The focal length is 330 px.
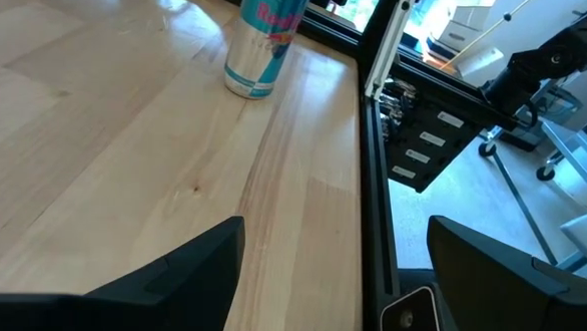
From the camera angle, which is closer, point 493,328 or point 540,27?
point 493,328

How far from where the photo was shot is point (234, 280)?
96mm

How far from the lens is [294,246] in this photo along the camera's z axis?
0.215 meters

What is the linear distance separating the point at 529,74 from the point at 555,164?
2.666 metres

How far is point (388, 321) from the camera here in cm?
17.8

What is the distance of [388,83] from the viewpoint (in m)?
0.516

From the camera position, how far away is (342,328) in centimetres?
18.7

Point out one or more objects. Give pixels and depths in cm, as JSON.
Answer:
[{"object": "silver can", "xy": [262, 38], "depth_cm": 26.7}]

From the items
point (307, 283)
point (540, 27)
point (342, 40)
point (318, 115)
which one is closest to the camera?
point (307, 283)

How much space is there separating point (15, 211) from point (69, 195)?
24mm

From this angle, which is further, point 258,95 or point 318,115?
point 318,115

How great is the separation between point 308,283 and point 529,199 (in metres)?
2.562

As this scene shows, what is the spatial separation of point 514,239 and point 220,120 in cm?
202.0

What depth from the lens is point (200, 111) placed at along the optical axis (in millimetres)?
277

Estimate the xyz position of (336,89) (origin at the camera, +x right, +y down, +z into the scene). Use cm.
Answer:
(5.3, -9.3, 40.2)

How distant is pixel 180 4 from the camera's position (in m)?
0.405

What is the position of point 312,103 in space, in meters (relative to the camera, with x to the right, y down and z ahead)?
(0.021, -0.067, 0.356)

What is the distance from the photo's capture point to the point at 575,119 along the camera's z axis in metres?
2.490
